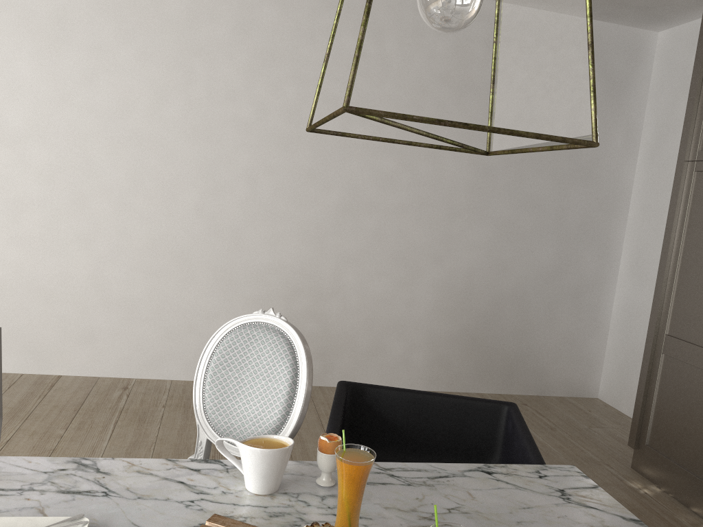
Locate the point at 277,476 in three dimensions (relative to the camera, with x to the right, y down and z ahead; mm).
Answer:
(-144, 412, 1177)

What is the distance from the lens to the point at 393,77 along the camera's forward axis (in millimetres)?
3496

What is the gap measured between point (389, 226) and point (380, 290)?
39cm

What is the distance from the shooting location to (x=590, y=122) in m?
0.72

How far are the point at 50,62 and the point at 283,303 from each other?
1.76 m

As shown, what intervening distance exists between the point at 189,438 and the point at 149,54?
6.50 feet

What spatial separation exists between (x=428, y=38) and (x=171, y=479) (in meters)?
2.99

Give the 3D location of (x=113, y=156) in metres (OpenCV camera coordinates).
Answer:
(-1.27, -0.57, 3.25)

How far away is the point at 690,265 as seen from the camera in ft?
8.87

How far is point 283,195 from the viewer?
347 cm

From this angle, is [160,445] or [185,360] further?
[185,360]

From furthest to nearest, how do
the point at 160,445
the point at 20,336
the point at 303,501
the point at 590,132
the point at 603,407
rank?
the point at 603,407
the point at 20,336
the point at 160,445
the point at 303,501
the point at 590,132

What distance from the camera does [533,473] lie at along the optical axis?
1420 millimetres

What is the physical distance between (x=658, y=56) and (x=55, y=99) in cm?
352

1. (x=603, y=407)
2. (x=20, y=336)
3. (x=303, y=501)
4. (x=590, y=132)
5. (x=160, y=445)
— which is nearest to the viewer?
(x=590, y=132)

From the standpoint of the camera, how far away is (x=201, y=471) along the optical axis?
4.10 feet

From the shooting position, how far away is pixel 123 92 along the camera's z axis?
10.6 ft

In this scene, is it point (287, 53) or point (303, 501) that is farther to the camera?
point (287, 53)

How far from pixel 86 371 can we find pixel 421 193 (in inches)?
85.0

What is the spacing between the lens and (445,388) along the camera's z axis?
383 centimetres

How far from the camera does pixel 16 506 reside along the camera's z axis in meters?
1.05

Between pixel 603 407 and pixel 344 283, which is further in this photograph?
pixel 603 407

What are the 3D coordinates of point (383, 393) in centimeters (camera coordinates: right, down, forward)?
(10, 40, 189)
